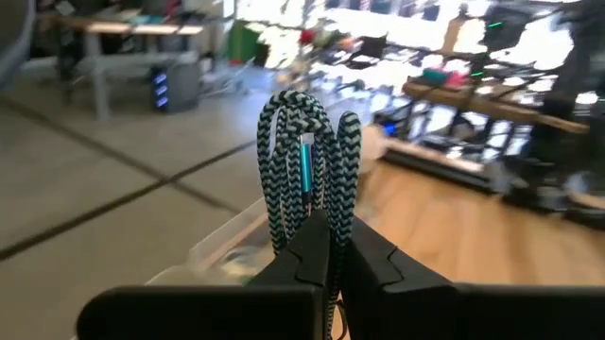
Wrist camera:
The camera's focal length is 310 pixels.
Relative to the camera, the point at (143, 126) sits at a depth of 3.0 m.
In this image, the depth of the point at (90, 70) is roughly 2.9 m.
Behind the point at (299, 236), at a greater camera distance, sits the point at (136, 271), by 1.3 m.
Taking depth into account, the point at (136, 271) and the point at (509, 179) are 1.5 m apart.
